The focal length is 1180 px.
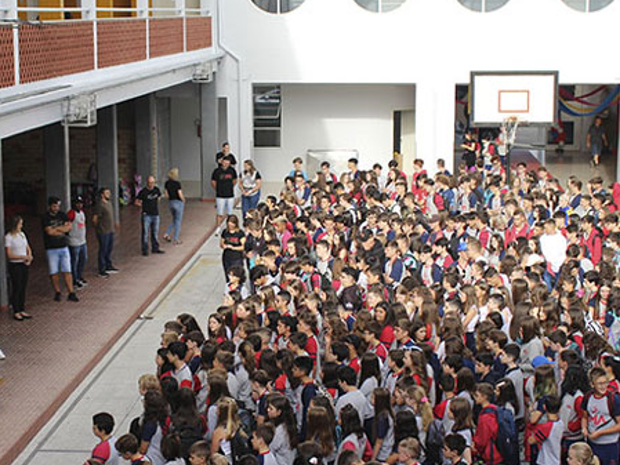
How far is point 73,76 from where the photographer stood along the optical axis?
17215 millimetres

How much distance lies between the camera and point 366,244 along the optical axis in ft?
52.1

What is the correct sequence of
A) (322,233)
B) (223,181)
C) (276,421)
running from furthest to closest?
(223,181) > (322,233) > (276,421)

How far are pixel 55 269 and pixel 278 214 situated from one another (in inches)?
138

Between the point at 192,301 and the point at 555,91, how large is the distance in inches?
454

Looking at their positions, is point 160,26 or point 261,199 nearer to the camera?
point 160,26

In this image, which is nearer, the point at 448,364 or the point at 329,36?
the point at 448,364

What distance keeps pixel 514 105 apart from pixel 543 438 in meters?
17.5

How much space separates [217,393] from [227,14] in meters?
19.2

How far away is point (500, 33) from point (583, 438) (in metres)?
18.2

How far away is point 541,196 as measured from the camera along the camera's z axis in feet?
62.0

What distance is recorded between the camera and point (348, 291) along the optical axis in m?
13.7

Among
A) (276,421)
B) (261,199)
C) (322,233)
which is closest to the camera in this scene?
(276,421)

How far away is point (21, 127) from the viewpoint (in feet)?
48.8

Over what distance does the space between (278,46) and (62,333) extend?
13188mm

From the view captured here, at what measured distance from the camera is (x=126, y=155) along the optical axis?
28656 mm

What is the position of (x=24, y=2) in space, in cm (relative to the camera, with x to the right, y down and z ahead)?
(-610, -492, 2529)

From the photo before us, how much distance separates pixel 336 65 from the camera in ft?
92.1

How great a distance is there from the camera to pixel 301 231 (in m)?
17.0

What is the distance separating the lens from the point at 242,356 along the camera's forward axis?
11.2 metres

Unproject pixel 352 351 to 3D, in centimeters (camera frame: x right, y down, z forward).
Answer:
(41, 114, 1130)

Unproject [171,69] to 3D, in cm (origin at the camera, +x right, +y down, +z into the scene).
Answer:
(-263, -310, 2257)

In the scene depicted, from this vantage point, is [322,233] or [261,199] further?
[261,199]
